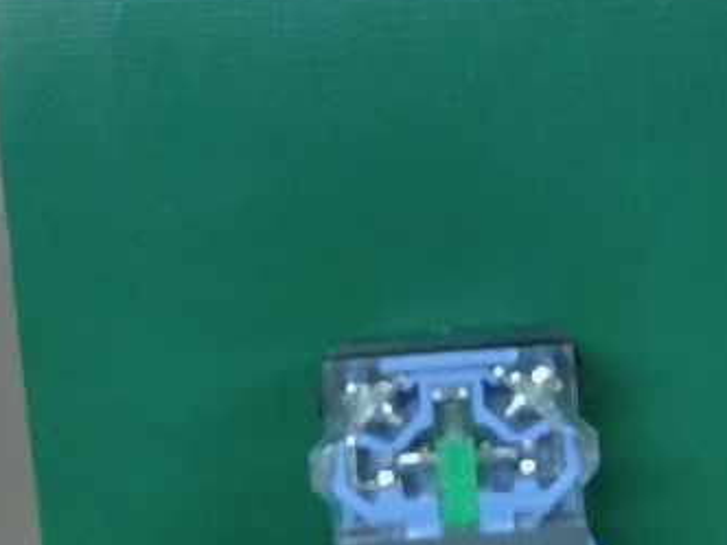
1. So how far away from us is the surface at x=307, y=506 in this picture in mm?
The surface at x=307, y=506 has a depth from the camera of 152 millimeters.
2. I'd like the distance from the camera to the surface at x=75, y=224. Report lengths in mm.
Measured from the camera, the surface at x=75, y=224 is 152 millimeters away.
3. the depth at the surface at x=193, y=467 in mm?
Looking through the camera, the surface at x=193, y=467 is about 153 millimeters away.
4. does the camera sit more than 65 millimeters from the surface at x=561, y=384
yes
